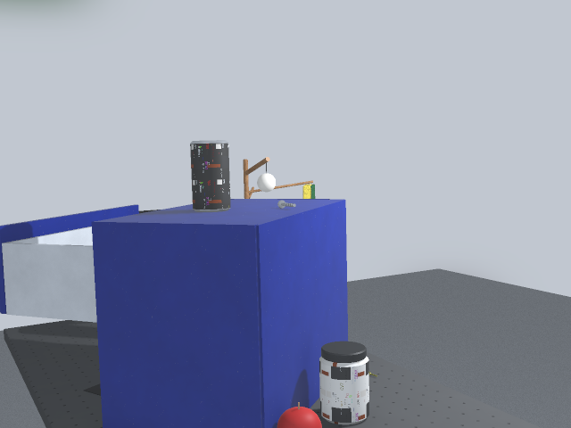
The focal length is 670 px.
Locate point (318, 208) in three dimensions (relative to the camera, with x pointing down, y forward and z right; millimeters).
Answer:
(-10, 1174, 57)

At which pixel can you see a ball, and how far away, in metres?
[266,182], 1.505 metres

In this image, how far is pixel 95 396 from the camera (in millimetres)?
1231

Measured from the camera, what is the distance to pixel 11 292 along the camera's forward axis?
3.703 feet

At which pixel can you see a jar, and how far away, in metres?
[344, 382], 1.066 metres

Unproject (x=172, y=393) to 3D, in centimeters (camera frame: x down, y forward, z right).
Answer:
(27.1, 100.9, -17.0)

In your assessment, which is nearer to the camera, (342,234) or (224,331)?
(224,331)

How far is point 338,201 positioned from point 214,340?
1.411ft

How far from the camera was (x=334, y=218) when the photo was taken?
1263mm

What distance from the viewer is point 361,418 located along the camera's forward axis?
108.0 centimetres

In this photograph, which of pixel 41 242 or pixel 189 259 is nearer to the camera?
pixel 189 259

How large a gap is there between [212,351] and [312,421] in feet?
0.580

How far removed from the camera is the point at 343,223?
132.4 cm

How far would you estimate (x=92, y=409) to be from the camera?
1167 mm

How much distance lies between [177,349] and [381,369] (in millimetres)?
503

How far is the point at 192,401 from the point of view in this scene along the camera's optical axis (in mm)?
997

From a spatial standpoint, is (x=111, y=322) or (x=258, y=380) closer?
(x=258, y=380)

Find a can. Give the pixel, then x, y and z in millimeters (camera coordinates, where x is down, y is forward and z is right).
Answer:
(210,176), at (-64, 1129, -127)

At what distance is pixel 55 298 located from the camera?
1.095 metres

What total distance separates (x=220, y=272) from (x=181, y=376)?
17.7 centimetres
